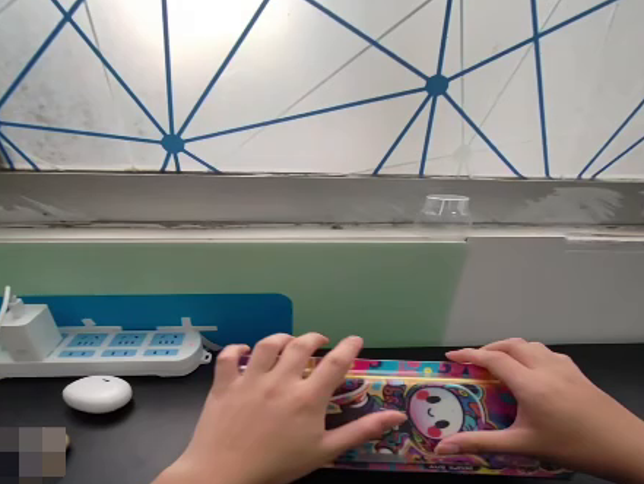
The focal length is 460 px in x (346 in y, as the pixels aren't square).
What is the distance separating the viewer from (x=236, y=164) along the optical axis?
1.706 ft

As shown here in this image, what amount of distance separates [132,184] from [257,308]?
21.7cm

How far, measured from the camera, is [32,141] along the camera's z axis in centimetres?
49.6

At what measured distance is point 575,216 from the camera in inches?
22.51

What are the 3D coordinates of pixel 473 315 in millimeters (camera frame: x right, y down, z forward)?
(183, 119, 543)

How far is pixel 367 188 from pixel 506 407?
0.34 meters

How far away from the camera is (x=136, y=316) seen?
0.51 metres

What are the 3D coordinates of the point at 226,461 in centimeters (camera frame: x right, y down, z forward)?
(-5.6, 16.7, 23.7)

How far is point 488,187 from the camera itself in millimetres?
556

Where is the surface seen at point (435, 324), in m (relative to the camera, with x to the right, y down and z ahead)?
(0.139, 0.134, 0.545)

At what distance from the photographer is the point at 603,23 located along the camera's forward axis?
0.50 m

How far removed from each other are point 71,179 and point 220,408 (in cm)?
37.8

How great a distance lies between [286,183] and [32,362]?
35.7 centimetres

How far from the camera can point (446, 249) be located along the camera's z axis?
49.7cm

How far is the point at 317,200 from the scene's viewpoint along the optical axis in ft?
1.76

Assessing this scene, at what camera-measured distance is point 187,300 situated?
505 millimetres
